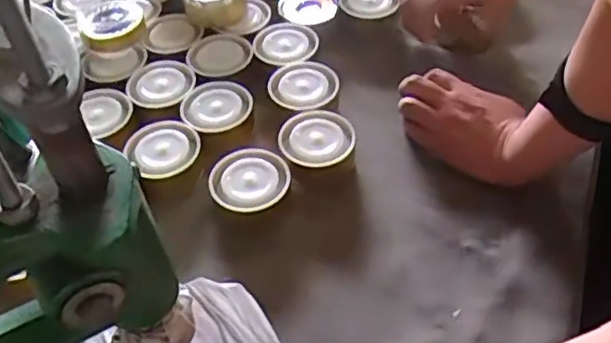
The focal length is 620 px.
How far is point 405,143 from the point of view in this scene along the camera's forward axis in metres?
0.591

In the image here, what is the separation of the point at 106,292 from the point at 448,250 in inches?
12.00

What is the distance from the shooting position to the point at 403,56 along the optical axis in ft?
2.319

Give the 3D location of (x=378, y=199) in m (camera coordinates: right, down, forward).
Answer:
(0.064, 0.025, 0.544)

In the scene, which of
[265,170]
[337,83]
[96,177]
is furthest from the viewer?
[337,83]

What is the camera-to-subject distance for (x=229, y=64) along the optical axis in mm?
630

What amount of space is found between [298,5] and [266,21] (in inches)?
1.64

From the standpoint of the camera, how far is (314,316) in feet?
1.543

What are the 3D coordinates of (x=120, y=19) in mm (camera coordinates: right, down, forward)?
(-209, -172, 696)

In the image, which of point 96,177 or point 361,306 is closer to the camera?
point 96,177

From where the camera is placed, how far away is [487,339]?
1.483 feet

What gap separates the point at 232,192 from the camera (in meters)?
0.517

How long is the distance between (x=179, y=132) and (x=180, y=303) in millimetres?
237

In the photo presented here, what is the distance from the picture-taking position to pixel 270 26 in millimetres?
669

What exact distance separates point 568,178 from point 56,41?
17.24 inches

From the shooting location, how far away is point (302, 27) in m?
0.667

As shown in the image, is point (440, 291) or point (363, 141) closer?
point (440, 291)

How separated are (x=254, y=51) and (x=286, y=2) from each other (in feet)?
0.323

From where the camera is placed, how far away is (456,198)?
0.541 meters

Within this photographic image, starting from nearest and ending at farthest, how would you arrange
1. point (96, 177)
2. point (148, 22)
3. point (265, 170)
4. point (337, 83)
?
point (96, 177) < point (265, 170) < point (337, 83) < point (148, 22)

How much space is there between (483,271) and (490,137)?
0.397 ft

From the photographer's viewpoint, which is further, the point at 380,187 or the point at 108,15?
the point at 108,15

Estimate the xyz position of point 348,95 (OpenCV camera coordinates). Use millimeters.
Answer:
(43, -76, 613)
